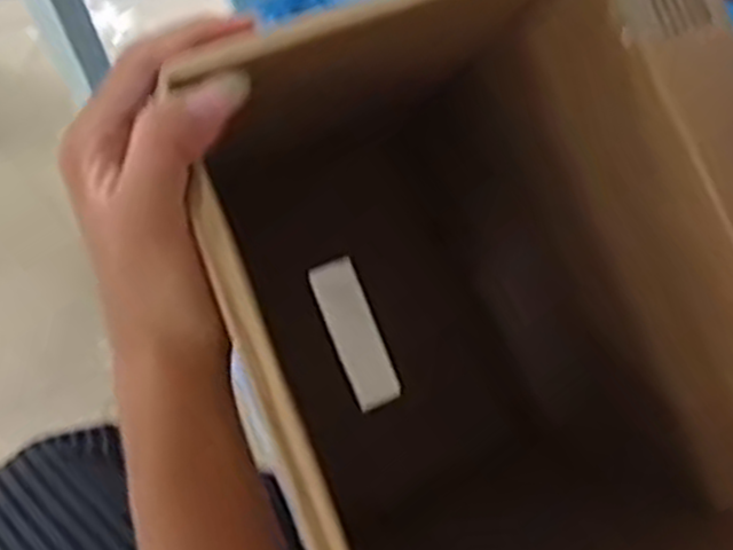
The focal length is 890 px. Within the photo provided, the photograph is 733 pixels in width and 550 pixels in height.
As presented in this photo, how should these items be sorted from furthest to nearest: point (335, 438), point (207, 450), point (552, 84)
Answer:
point (335, 438) > point (552, 84) > point (207, 450)

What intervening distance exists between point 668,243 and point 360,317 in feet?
1.071

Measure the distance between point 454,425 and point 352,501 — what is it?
9.0 cm

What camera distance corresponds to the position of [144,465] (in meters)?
0.324

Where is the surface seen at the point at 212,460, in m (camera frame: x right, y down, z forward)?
(-0.053, 0.064, 0.330)

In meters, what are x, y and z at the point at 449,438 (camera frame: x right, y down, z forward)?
(0.062, 0.116, 0.667)

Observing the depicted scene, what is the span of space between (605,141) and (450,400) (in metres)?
0.321

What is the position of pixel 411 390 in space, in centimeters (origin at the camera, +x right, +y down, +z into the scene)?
(3.4, 8.2, 66.9)

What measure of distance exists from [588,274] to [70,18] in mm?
850

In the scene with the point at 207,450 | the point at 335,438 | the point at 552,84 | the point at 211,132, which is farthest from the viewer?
the point at 335,438

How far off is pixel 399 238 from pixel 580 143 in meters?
0.269

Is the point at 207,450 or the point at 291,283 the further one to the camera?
the point at 291,283

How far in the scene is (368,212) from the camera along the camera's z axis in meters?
0.664

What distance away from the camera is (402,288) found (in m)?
0.671

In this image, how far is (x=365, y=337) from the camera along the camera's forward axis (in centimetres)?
66.6

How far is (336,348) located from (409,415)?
7.2cm

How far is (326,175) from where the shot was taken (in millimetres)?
655

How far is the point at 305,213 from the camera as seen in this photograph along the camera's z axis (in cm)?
65.4

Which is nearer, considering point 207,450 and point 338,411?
point 207,450

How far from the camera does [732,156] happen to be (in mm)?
338

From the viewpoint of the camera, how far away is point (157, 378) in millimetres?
316

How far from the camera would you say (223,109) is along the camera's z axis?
0.287m

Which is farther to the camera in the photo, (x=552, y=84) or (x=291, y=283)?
(x=291, y=283)
